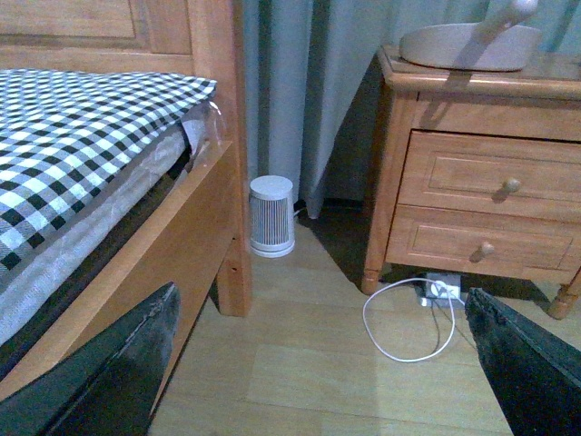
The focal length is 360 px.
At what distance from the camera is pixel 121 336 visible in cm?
7.6

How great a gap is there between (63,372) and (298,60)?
0.91 meters

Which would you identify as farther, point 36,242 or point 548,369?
point 36,242

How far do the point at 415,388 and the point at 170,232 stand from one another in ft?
1.84

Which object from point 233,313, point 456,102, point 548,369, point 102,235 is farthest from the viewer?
point 233,313

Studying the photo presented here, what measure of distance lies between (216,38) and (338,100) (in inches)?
20.45

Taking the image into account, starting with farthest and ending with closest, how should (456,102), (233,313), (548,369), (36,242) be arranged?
(233,313) > (456,102) > (36,242) > (548,369)

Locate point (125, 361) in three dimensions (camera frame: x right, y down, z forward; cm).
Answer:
(-3.4, 2.9, 7.4)

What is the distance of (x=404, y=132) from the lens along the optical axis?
0.64 metres

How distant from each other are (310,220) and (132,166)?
836 mm

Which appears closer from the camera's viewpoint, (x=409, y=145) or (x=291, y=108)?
(x=409, y=145)

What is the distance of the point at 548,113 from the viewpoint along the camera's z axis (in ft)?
1.93

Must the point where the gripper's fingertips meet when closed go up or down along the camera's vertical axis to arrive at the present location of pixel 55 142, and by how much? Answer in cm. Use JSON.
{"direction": "up", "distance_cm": 8.3}

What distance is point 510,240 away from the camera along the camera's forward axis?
2.369 feet

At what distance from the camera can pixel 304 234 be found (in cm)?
108.3

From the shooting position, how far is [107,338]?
76mm

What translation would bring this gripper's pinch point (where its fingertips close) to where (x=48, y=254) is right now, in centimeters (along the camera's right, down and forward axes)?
(-17.4, 0.0, 14.4)

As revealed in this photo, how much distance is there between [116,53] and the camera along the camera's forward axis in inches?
20.52

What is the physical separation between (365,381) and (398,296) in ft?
0.81

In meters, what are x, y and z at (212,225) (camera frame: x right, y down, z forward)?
(-0.106, 0.004, 0.497)

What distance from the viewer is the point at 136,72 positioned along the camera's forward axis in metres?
0.49

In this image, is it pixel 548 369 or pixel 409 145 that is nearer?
pixel 548 369

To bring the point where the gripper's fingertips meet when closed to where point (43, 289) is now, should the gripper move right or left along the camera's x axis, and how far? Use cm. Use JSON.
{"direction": "left", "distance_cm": 17.5}

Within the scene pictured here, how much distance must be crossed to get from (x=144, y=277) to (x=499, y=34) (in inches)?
24.20

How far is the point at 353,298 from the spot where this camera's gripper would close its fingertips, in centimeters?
79.9

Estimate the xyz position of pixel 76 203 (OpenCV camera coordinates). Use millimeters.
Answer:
(-152, -14, 256)

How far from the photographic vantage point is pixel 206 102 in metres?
0.51
